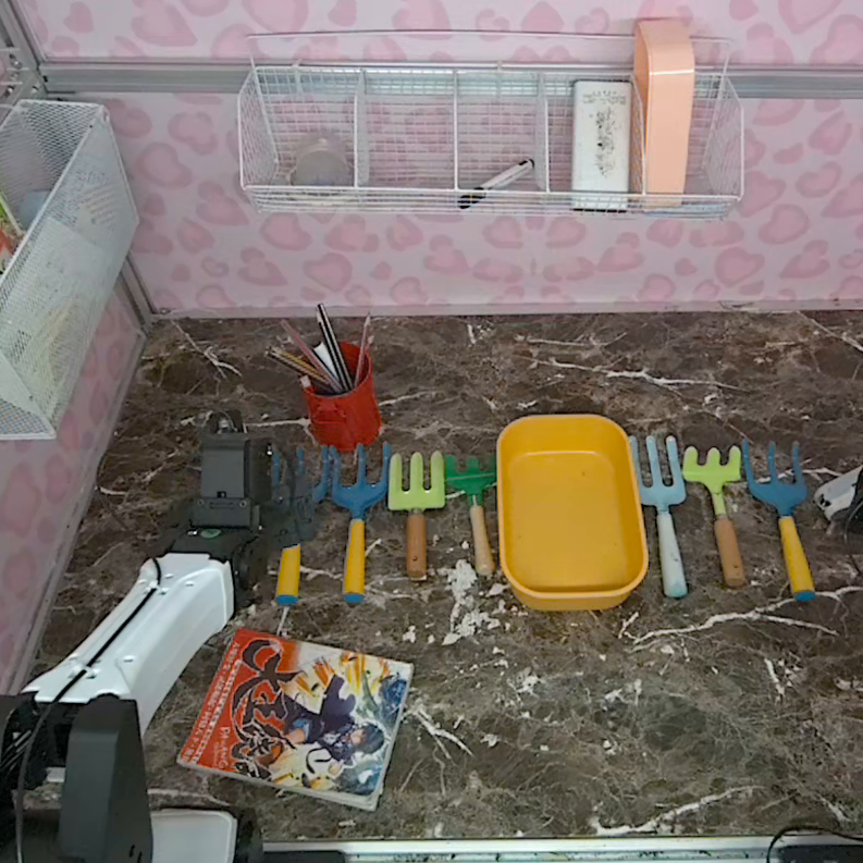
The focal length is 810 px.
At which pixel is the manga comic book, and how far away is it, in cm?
(298, 715), 84.6 cm
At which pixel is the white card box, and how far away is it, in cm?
(601, 111), 93.5 cm
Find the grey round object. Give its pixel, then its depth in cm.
(320, 164), 99.0 cm
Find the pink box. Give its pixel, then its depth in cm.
(664, 50), 83.5 cm
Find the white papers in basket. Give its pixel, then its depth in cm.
(28, 354), 83.7 cm
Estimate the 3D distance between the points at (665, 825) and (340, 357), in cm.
63.6
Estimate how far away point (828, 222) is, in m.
1.164
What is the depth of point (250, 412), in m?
1.121
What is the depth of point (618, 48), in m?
0.960
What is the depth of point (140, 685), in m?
0.486
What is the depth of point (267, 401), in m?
1.139
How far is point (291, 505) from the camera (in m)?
0.833
